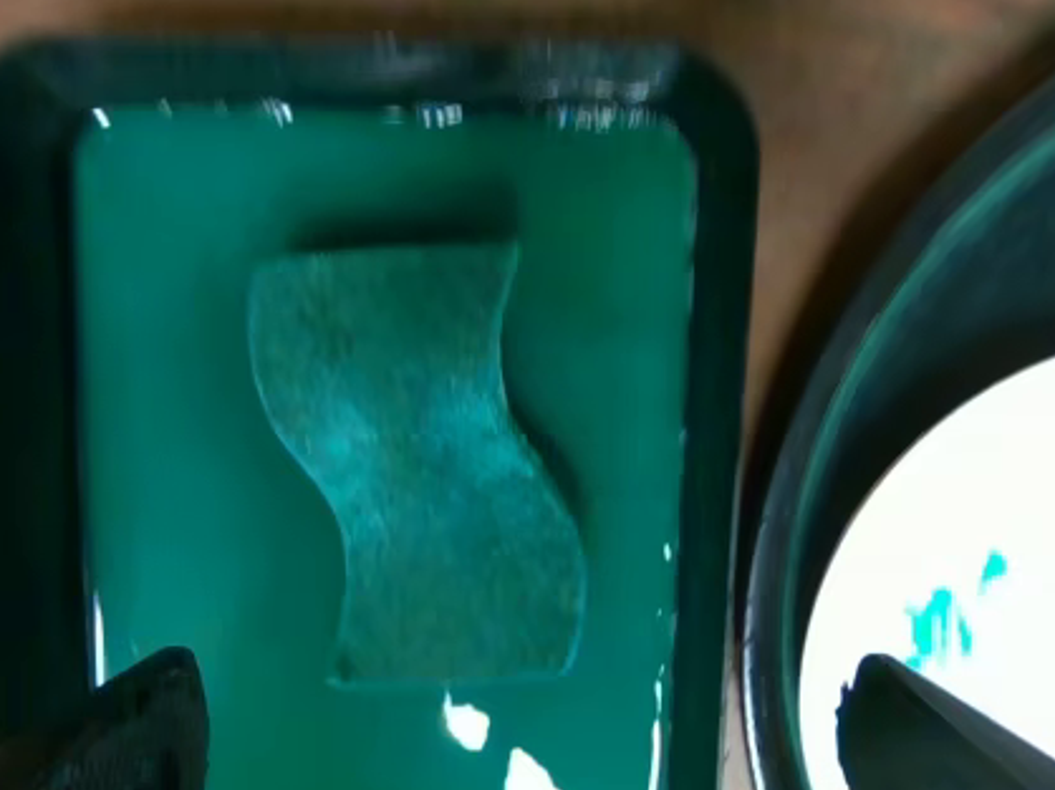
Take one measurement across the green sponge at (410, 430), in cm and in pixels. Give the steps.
Real size ~ 11.6 cm
Endpoints: (371, 249), (465, 680)
Size in the image = sqrt((465 - 371)**2 + (680 - 249)**2) = 441 px
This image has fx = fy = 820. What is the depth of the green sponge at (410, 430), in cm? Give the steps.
Distance from the camera = focal length * real size / size in the image = 820 * 11.6 / 441 = 21.6 cm
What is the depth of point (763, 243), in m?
0.233
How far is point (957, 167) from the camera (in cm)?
22.3
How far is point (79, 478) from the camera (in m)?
0.239
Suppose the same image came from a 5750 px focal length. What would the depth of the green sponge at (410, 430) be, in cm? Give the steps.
Distance from the camera = focal length * real size / size in the image = 5750 * 11.6 / 441 = 151.2 cm
